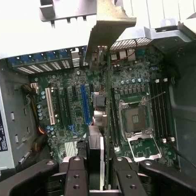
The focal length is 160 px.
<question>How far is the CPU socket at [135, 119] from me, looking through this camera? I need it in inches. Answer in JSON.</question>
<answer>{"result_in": 16}</answer>
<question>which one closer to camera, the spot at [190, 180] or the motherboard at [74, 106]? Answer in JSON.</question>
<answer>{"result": "spot at [190, 180]"}</answer>
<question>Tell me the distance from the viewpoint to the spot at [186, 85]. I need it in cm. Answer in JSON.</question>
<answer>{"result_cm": 34}</answer>
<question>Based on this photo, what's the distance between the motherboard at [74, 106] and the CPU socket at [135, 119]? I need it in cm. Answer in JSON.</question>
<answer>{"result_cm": 15}</answer>
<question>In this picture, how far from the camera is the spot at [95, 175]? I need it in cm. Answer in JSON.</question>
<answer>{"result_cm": 12}</answer>
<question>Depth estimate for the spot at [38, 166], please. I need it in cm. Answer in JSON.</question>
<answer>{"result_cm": 9}</answer>
